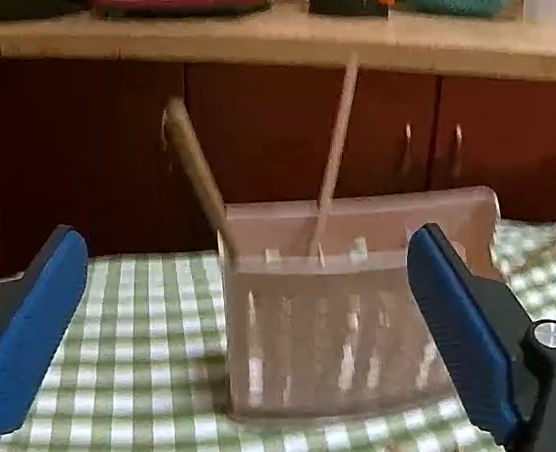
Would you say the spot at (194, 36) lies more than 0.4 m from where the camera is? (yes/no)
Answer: Yes.
